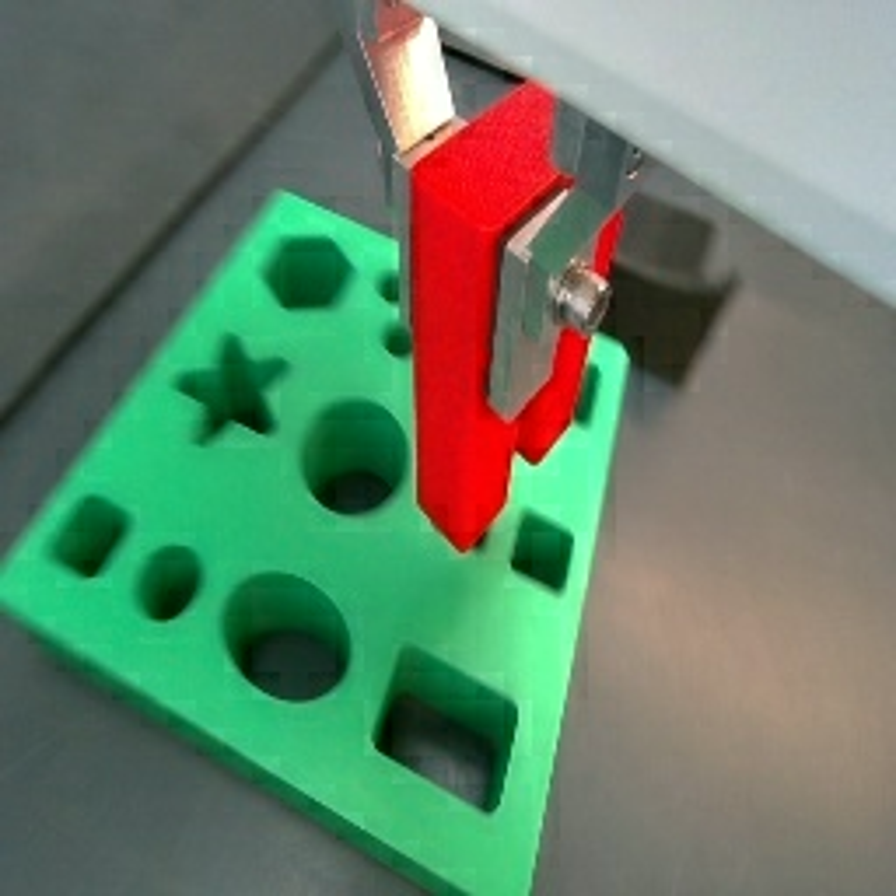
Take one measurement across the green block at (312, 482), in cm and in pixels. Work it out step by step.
True size ≈ 22.8 cm
Edges: (143, 374), (573, 651)
Size in pixels = √((573 - 143)² + (651 - 374)²) = 511 px
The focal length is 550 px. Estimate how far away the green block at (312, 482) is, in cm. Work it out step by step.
Distance from the camera = focal length · true size / size in pixels = 550 · 22.8 / 511 = 24.5 cm
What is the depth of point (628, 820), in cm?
25.3
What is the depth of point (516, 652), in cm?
23.1
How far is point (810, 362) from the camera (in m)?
0.405
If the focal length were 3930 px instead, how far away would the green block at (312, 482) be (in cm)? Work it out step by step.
Distance from the camera = focal length · true size / size in pixels = 3930 · 22.8 / 511 = 175.4 cm
